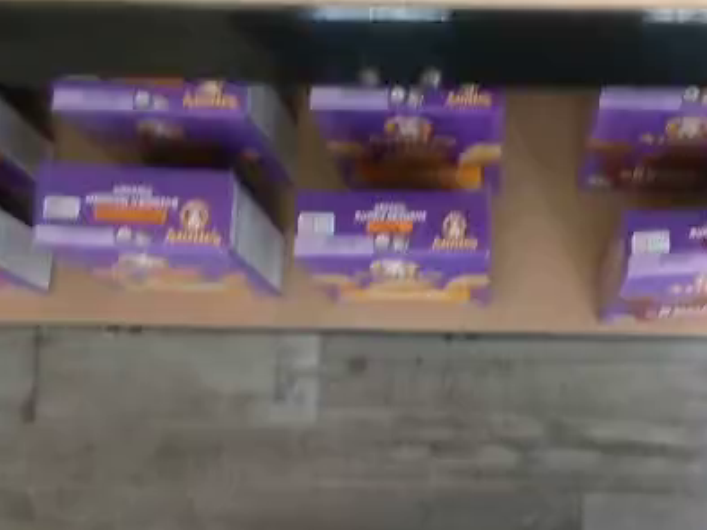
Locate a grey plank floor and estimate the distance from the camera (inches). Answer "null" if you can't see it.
<406, 471>, 38.9 inches

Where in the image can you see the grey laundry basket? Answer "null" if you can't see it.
null

